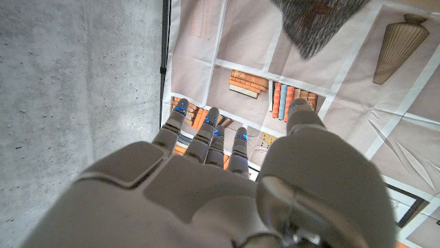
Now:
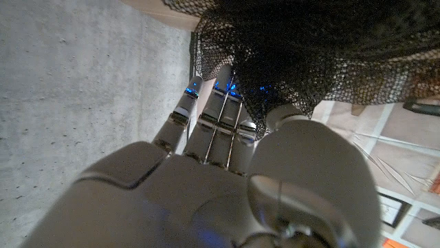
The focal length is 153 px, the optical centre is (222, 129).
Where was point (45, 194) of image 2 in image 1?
out of view
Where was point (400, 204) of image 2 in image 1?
[414, 200]
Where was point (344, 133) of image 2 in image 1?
[359, 108]
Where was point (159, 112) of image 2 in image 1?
[121, 70]
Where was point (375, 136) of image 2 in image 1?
[400, 114]
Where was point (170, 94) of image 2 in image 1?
[139, 49]
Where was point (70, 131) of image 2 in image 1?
out of view
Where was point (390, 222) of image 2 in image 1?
[397, 220]
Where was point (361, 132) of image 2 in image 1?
[382, 107]
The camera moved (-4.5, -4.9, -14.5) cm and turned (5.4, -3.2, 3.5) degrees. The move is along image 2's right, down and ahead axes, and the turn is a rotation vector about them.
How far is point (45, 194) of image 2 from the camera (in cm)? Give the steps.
In image 1: out of view, so can't triangulate
Depth by eye ≈ 44.9 cm
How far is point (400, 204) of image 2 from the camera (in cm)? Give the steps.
In image 1: (414, 200)
Lens distortion: small, but non-square pixels can throw off triangulation
Depth by eye ≈ 50.5 cm
